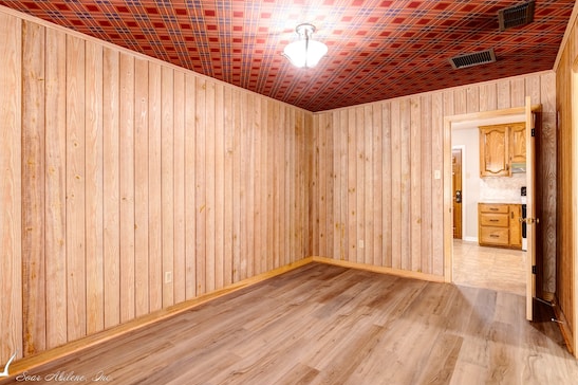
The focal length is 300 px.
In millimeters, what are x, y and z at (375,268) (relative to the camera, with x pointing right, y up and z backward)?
(1293, -1128, -4670)

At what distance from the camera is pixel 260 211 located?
4265 millimetres

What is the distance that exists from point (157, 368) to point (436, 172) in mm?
3828

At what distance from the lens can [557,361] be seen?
234cm

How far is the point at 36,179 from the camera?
2.19 m

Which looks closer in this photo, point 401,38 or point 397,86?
point 401,38

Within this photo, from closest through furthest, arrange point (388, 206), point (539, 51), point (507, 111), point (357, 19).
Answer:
point (357, 19) < point (539, 51) < point (507, 111) < point (388, 206)

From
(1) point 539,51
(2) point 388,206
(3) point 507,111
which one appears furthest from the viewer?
(2) point 388,206

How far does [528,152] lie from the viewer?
2.95m

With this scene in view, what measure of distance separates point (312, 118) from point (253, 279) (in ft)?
9.33

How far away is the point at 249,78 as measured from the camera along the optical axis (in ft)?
11.7

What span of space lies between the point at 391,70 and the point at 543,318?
9.43ft

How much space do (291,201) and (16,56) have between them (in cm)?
358

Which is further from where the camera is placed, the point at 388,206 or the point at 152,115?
the point at 388,206

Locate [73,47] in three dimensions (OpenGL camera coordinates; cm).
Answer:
(-173, 117, -235)

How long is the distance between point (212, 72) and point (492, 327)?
3728 millimetres

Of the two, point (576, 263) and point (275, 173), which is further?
point (275, 173)

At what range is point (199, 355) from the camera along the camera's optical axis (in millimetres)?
2342

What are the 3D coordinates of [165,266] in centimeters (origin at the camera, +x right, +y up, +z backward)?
(-126, -74, -306)

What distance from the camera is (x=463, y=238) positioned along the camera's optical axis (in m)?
7.19

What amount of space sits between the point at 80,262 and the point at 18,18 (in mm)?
1864

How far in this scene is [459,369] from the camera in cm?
222

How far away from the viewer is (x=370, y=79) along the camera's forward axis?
3.63m
